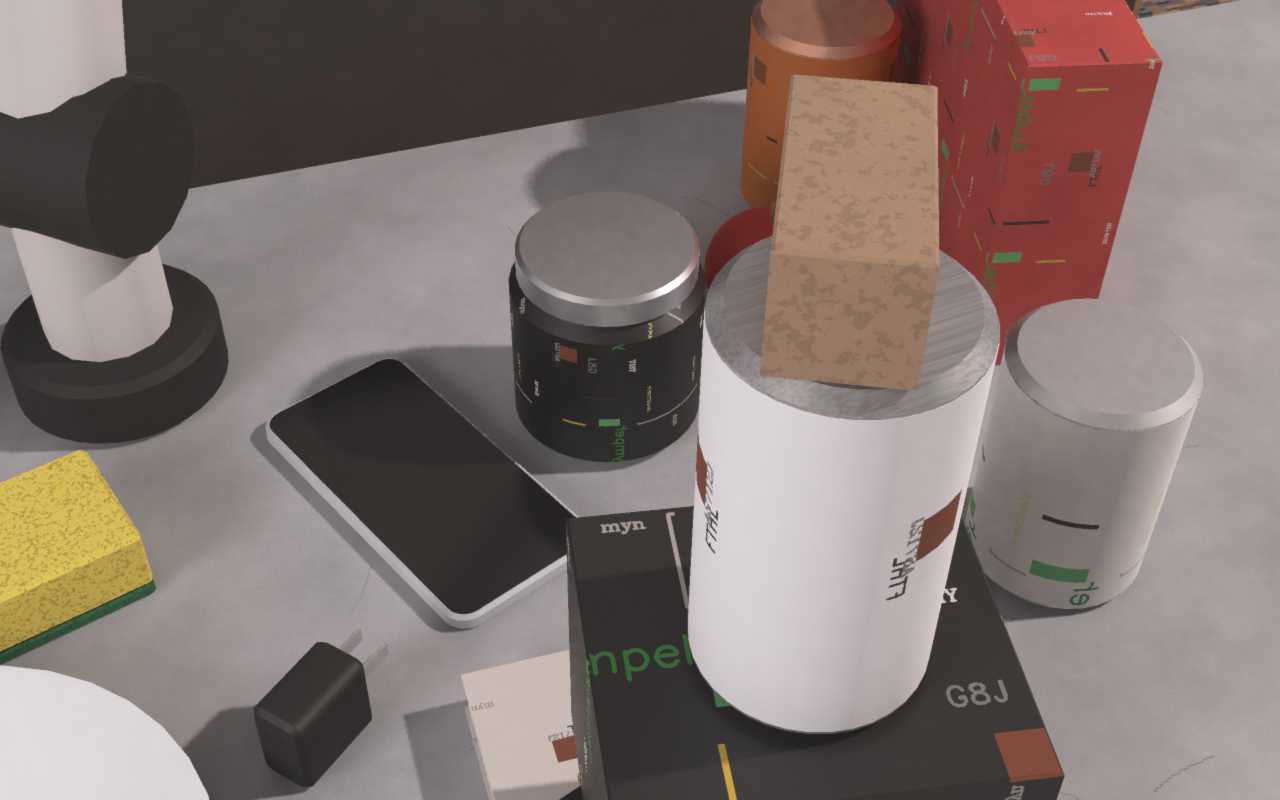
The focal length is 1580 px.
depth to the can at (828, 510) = 35.1cm
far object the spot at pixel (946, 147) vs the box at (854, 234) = the spot at pixel (946, 147)
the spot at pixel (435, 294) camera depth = 79.2cm
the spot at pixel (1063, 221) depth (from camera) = 70.1cm
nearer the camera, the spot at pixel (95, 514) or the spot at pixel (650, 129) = the spot at pixel (95, 514)
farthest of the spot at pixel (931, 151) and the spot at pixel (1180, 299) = the spot at pixel (1180, 299)
